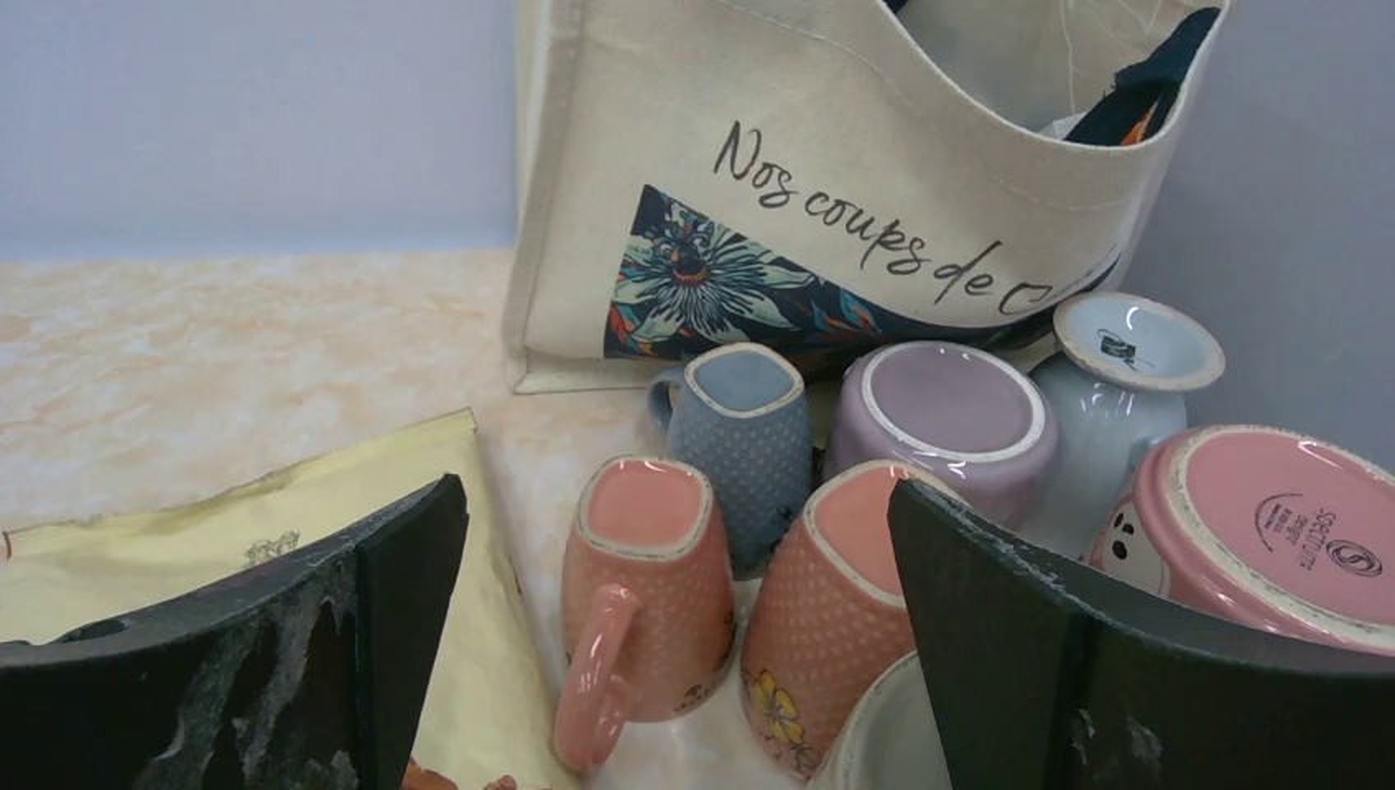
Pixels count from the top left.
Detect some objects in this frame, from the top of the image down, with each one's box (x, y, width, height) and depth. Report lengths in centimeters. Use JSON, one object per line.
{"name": "beige canvas tote bag", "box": [503, 0, 724, 392], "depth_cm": 26.9}
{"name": "light blue vase", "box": [1020, 293, 206, 265], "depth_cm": 27.8}
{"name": "blue mug", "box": [648, 342, 165, 237], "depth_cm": 26.7}
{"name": "purple ceramic bowl", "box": [823, 342, 235, 186], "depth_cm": 27.2}
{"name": "yellow cloth", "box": [0, 410, 577, 380], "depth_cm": 24.4}
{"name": "pink mug", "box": [1087, 425, 308, 230], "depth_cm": 19.8}
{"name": "pink mug", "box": [554, 456, 181, 316], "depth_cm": 22.3}
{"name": "pink mug", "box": [742, 461, 217, 317], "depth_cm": 20.6}

